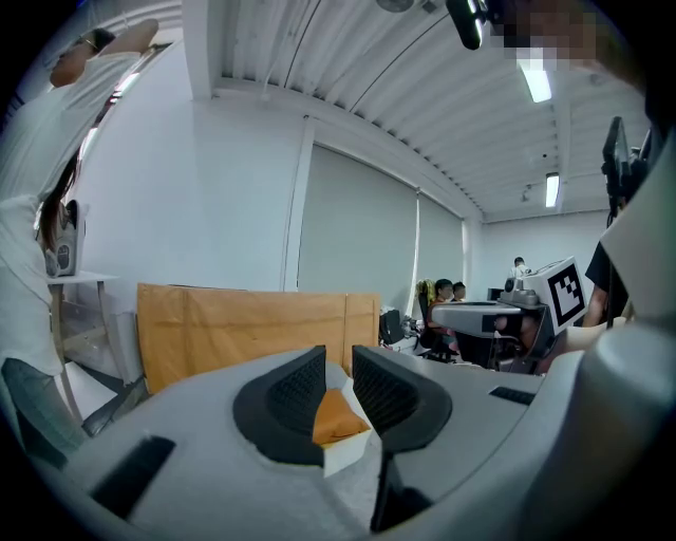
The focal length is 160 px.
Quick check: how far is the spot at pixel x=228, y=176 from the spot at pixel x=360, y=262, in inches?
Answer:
approx. 55.1 inches
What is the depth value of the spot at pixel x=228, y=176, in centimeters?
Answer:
approx. 93.2 centimeters
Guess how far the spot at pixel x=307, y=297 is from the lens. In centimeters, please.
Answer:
approx. 115.9 centimeters
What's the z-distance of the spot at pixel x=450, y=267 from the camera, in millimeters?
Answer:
approx. 2575 millimeters
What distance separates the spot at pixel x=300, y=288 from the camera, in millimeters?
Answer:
approx. 1371 millimeters
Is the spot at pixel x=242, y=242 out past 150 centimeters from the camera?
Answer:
no
